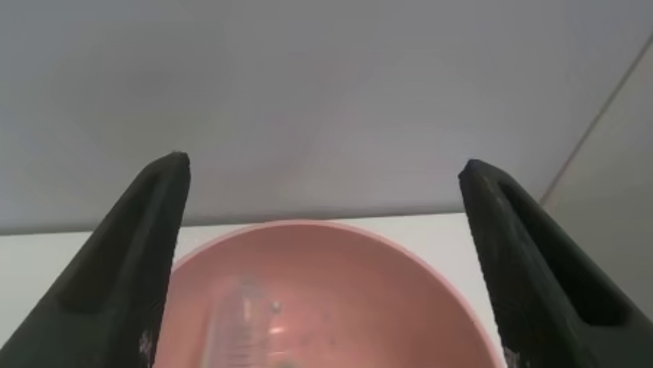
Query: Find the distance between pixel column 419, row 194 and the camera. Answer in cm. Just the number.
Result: 31.1
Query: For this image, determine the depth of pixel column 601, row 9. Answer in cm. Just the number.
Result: 23.2
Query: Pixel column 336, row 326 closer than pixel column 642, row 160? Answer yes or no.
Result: yes
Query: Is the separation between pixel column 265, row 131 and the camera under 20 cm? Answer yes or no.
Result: no
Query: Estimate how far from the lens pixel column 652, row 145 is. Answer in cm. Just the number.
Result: 28.8
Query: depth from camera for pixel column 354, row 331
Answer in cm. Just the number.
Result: 23.8
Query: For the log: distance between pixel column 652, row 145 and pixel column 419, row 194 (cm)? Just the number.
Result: 13.4
